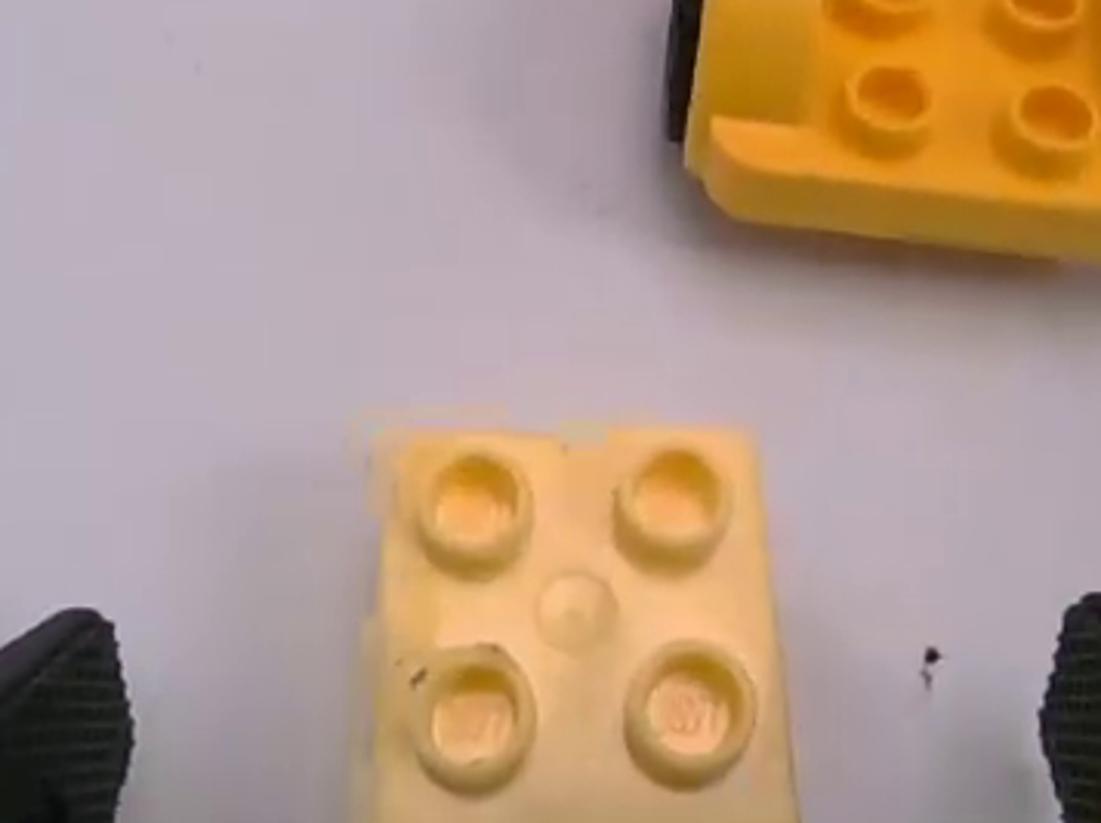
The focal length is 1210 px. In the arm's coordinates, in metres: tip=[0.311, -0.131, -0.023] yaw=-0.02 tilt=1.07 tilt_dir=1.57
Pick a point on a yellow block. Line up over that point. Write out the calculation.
Yellow block: at (575, 611)
Going straight down, the gripper lands at: (590, 670)
Error right in the image ≈ -0.001 m
Error up in the image ≈ 0.003 m
Image right, in the arm's axes = (cos(yaw), sin(yaw)) = (cos(-0.02), sin(-0.02)) = (1.000, -0.020)
Image up, in the arm's axes = (-sin(yaw), cos(yaw)) = (0.020, 1.000)
Move = error right · image right + error up · image up = -0.001 · (1.000, -0.020) + 0.003 · (0.020, 1.000) = (-0.001, 0.003) m
Target = tip + move = (0.311, -0.131) + (-0.001, 0.003) = (0.310, -0.128) m
Distance to move = √((-0.001)² + 0.003²) = 0.003 m
Lined up already (within 0.02 m)? 0.003 < 0.02, so yes
